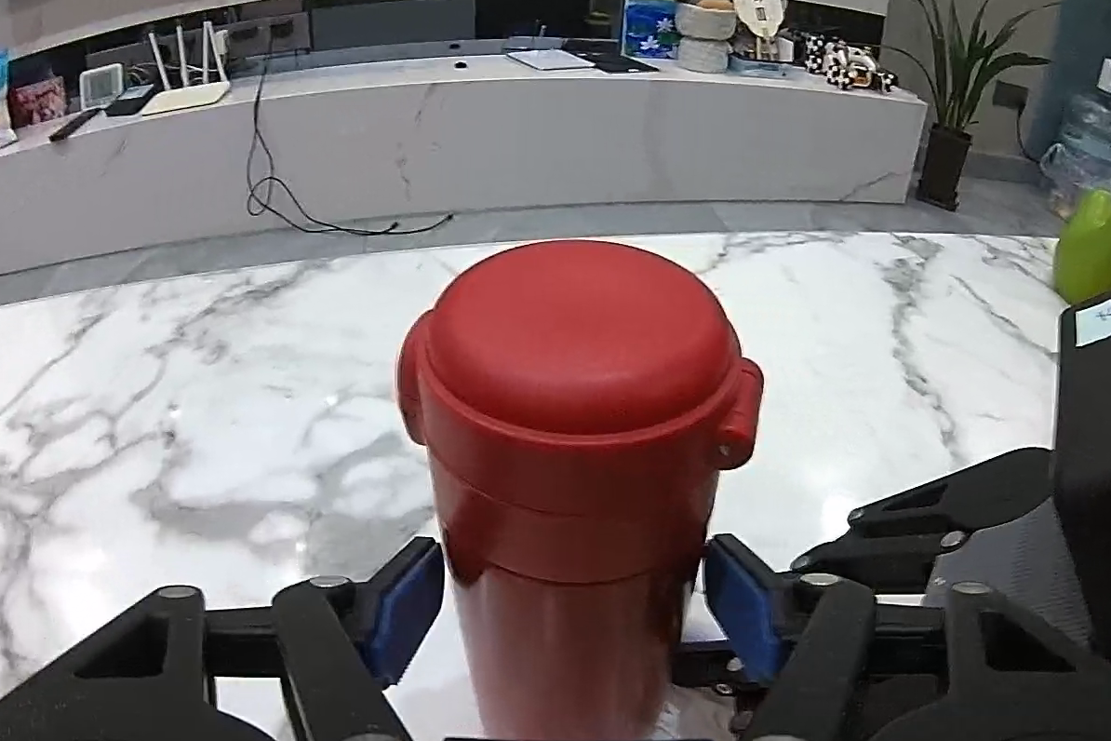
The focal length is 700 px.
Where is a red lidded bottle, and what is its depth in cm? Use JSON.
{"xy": [575, 471], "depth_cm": 9.8}
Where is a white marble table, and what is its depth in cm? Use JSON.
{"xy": [156, 415], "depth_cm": 33.4}
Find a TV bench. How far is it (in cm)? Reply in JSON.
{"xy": [389, 136], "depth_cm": 129.2}
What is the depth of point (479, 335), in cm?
10.2
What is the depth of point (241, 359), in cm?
37.7
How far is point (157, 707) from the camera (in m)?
0.060
